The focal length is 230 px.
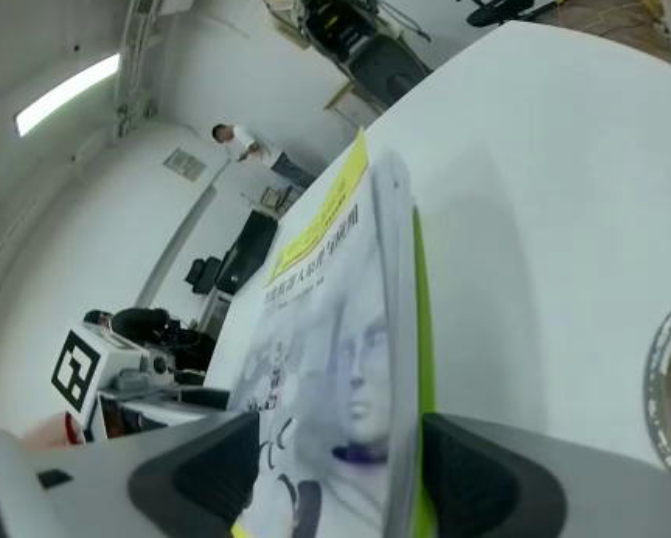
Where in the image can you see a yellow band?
[319, 226]

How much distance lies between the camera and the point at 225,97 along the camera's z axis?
9.254ft

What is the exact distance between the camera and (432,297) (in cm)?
13.7

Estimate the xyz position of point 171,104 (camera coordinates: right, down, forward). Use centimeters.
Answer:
(-249.6, -262.3, 288.9)

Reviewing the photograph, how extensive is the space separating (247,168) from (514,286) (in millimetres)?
4312

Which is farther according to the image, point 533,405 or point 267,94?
point 267,94

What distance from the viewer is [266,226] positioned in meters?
0.618

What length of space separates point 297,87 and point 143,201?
2.436m

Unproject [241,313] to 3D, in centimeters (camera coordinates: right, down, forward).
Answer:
(-22.1, 10.1, 52.1)

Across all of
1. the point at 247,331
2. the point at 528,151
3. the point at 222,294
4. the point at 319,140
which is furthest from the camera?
the point at 319,140

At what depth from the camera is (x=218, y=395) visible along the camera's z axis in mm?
206

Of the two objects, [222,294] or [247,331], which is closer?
[247,331]

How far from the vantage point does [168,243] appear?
260.1 cm

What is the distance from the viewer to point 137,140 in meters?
2.667

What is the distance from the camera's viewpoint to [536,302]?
86 mm

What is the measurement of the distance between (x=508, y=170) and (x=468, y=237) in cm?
5.7

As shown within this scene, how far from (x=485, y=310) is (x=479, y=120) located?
0.613 ft

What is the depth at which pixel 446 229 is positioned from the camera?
15.6 centimetres
